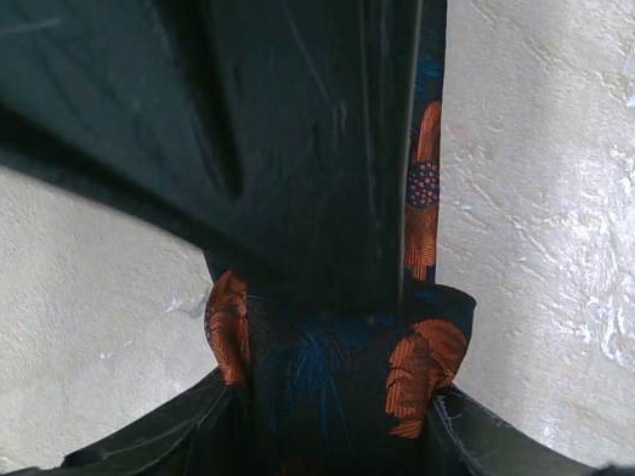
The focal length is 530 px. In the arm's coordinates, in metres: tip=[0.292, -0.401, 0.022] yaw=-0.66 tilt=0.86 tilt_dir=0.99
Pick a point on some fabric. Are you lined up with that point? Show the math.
Fabric: at (335, 379)
Going straight down, the gripper lands at: (336, 352)
Error right in the image ≈ 0.006 m
Error up in the image ≈ 0.002 m
Image right, in the arm's axes = (cos(yaw), sin(yaw)) = (cos(-0.66), sin(-0.66)) = (0.790, -0.613)
Image up, in the arm's axes = (-sin(yaw), cos(yaw)) = (0.613, 0.790)
Move = error right × image right + error up × image up = 0.006 × (0.790, -0.613) + 0.002 × (0.613, 0.790) = (0.006, -0.002) m
Goal = tip + move = (0.292, -0.401) + (0.006, -0.002) = (0.298, -0.403) m
Distance to move = √(0.006² + (-0.002)²) = 0.006 m
Lined up (within 0.02 m)? 0.006 < 0.02, so yes
